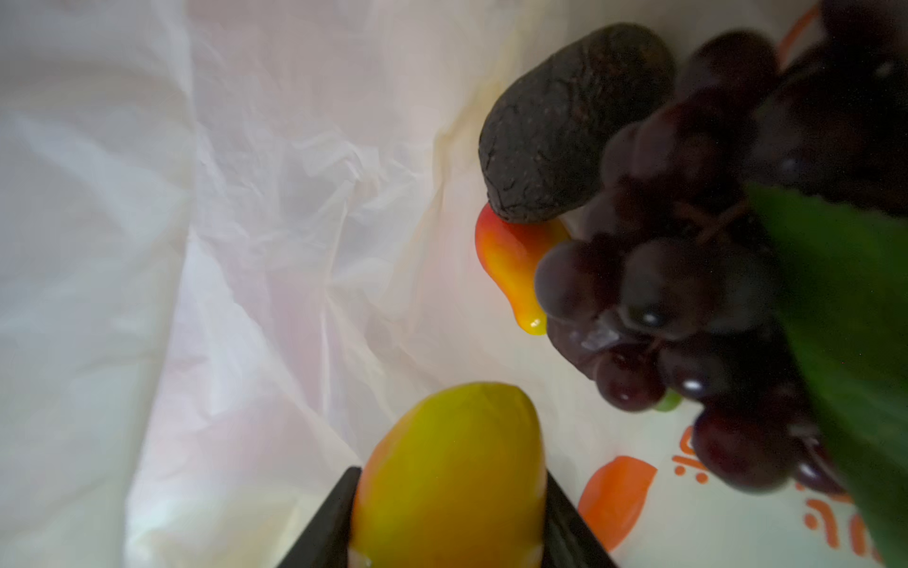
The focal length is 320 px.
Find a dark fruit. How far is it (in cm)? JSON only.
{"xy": [745, 448], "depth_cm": 7.2}
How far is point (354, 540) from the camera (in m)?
0.070
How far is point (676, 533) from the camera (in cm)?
12.4
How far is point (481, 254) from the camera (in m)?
0.186
